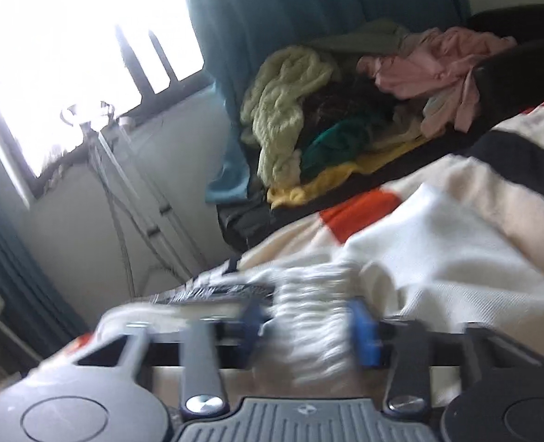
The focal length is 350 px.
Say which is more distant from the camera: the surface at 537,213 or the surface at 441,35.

The surface at 441,35

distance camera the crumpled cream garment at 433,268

21.0 centimetres

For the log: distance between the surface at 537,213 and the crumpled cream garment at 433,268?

18.0 centimetres

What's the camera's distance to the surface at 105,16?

131.3 centimetres

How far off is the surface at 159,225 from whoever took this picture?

139.0 centimetres

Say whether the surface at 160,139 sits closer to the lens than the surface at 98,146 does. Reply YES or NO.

NO

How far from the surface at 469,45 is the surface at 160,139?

128.5 centimetres

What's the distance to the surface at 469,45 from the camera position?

97.5 centimetres

